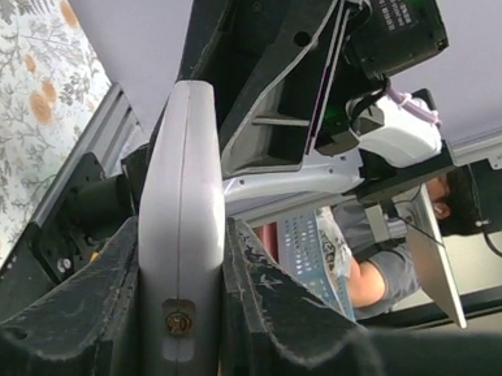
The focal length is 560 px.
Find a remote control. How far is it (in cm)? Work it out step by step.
Pixel: (181, 167)
Edge pixels: (138, 249), (223, 249)
Size in the image = 223 − 138 = 85 px
Physical size ≈ 1.6 cm
Distance from the camera = focal length × physical size ÷ size in the image = 560 × 1.6 ÷ 85 = 10.5 cm
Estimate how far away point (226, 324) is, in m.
0.10
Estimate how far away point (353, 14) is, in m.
0.34
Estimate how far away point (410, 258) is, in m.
1.19
